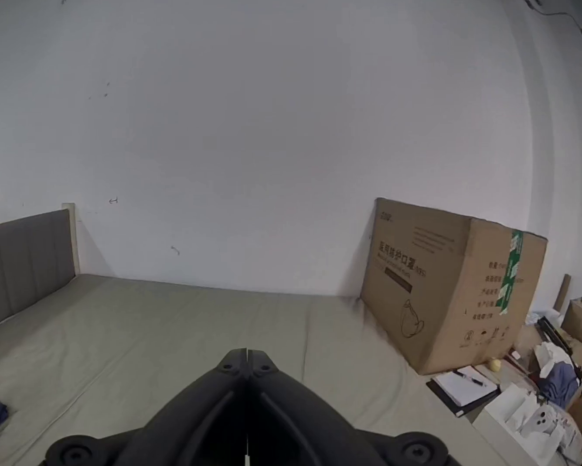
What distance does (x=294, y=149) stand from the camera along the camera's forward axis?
106.1 cm

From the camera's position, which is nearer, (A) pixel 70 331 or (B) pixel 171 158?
(A) pixel 70 331

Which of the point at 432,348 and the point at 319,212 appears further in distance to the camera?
the point at 319,212

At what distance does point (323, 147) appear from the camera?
3.527 feet

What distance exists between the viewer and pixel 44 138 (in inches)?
32.88

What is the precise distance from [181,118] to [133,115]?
0.249 m

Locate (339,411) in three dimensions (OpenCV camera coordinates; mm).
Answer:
(137, 421, 496)

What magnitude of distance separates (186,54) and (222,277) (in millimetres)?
1091

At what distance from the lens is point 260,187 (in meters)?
1.072

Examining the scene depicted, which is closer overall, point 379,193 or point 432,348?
point 432,348

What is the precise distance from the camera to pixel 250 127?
1.016 m

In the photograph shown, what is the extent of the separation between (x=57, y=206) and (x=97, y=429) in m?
1.223

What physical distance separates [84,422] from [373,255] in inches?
48.01

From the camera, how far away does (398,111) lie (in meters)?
1.079

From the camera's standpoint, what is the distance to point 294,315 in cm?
96.2

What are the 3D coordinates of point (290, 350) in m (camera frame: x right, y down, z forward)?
(0.007, 0.366, 0.727)

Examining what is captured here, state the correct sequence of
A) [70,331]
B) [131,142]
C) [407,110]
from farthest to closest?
[407,110], [131,142], [70,331]

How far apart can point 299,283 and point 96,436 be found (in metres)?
1.013

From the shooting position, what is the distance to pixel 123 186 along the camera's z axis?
0.977 meters

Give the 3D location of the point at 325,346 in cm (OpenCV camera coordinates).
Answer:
(12.7, 37.1, 76.8)

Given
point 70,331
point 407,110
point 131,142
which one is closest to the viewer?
point 70,331

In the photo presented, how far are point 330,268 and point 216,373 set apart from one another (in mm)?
1134

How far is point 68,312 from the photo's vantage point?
0.637 meters
